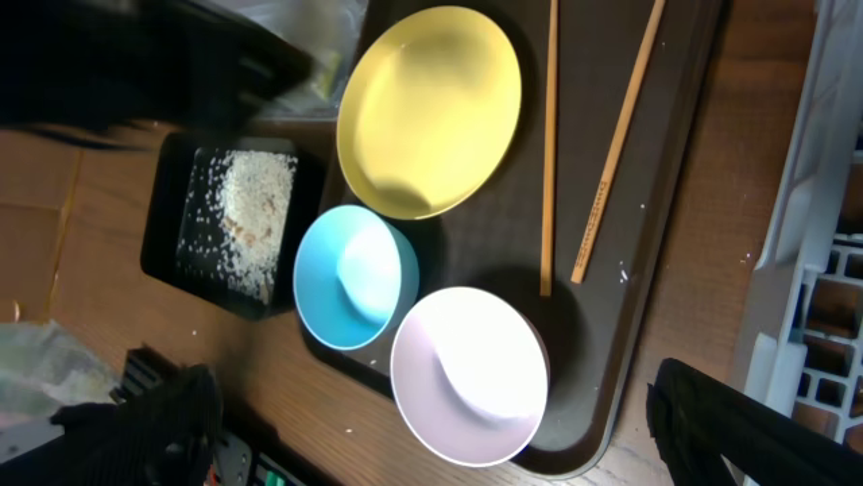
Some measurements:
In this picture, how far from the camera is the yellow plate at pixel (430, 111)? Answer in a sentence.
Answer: The distance from the camera to the yellow plate at pixel (430, 111) is 38.5 cm.
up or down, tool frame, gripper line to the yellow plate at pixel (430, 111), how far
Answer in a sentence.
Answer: The gripper's vertical error to the yellow plate at pixel (430, 111), expressed in its own frame, is 1.5 cm up.
